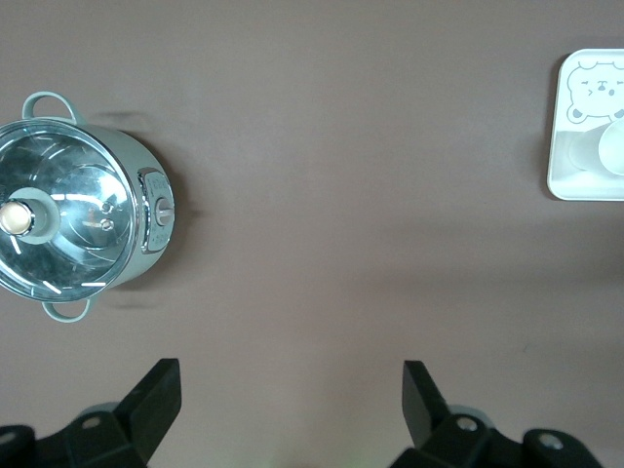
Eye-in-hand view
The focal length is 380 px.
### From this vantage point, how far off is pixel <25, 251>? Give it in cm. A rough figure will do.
53 cm

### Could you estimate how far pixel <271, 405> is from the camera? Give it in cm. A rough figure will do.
67 cm

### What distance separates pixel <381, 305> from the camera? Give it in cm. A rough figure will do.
63 cm

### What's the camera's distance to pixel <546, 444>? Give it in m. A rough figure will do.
0.09 m

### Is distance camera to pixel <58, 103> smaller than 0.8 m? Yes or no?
Yes

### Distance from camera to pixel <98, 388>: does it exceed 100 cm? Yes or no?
No

